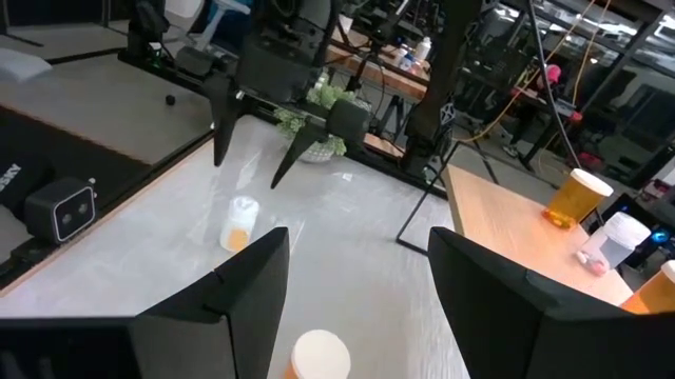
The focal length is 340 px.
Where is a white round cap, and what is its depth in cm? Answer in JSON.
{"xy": [320, 357], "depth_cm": 25.2}
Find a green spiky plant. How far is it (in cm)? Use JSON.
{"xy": [287, 125], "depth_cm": 55.4}
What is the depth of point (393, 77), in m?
1.644
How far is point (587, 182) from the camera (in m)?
0.387
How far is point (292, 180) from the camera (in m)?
0.560
